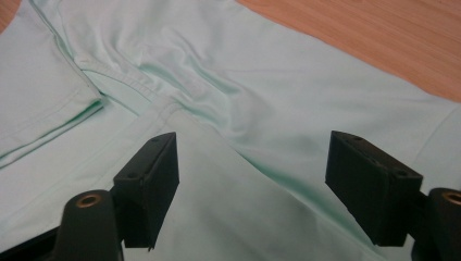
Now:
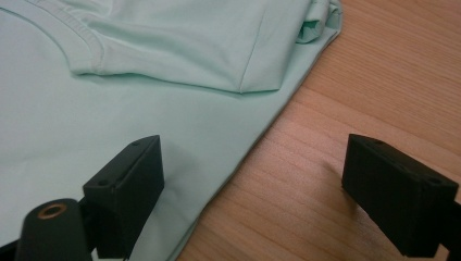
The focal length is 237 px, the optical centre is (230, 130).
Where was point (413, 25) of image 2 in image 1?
out of view
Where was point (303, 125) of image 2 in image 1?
out of view
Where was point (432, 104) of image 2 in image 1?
out of view
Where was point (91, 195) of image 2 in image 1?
on the gripper
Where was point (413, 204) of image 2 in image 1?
on the gripper
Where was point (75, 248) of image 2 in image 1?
on the gripper
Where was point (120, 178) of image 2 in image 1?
on the gripper
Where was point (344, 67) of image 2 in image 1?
out of view
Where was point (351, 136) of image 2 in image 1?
on the gripper
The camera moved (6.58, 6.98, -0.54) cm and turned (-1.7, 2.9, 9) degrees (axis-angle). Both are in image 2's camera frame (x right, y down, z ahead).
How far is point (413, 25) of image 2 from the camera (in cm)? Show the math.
Match in image 1: out of view, so can't triangulate
Depth by eye ≈ 14.8 cm
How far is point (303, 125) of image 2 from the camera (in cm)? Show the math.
Match in image 1: out of view, so can't triangulate
Depth by eye ≈ 11.6 cm
